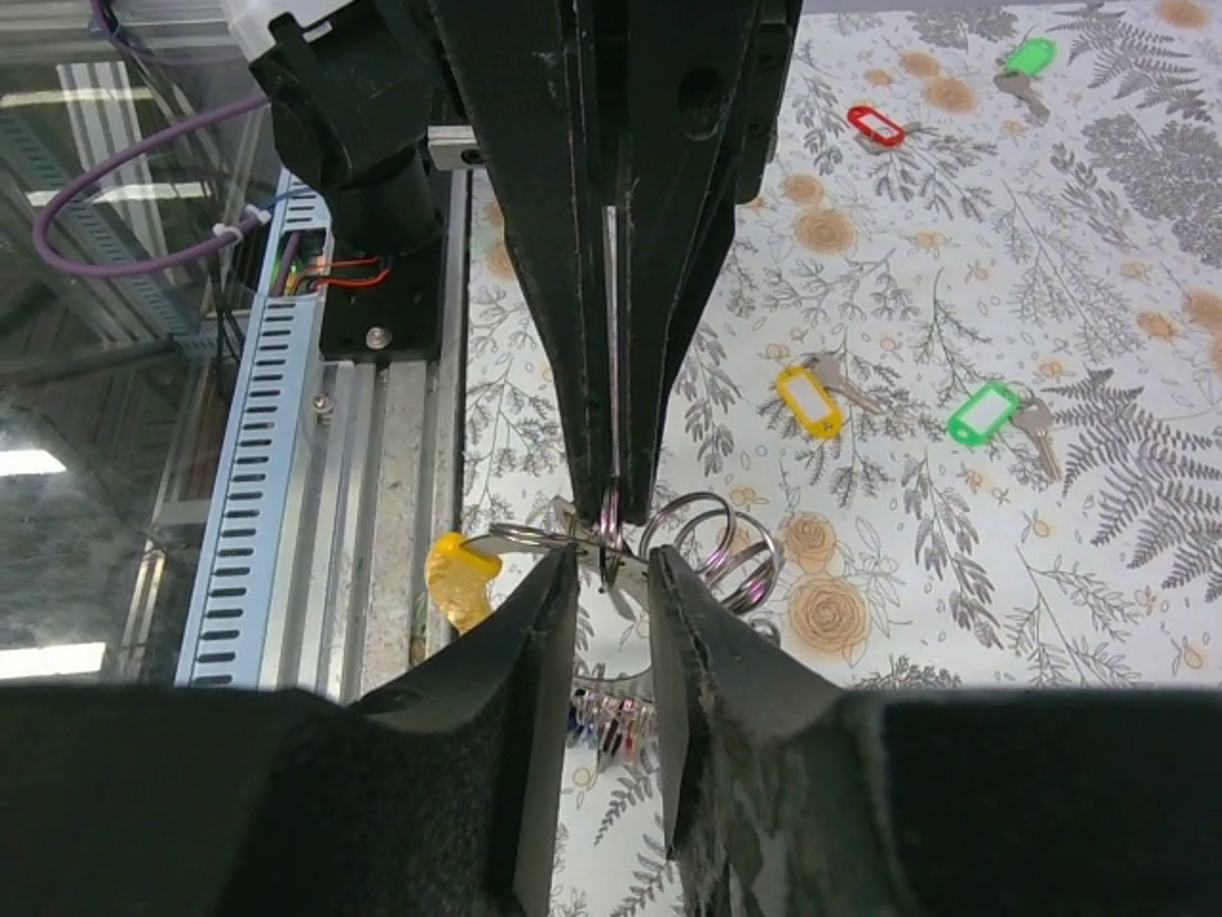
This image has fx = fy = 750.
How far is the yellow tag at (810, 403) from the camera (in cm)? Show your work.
Real size ≈ 4.7 cm
Edges: (786, 369), (833, 434)
Size in the image = √((833 - 786)² + (434 - 369)²) = 80 px
Depth = focal length × real size / size in the image = 750 × 4.7 / 80 = 44.1 cm
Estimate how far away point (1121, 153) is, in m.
0.527
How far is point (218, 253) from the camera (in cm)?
48.2
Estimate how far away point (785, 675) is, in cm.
8.3
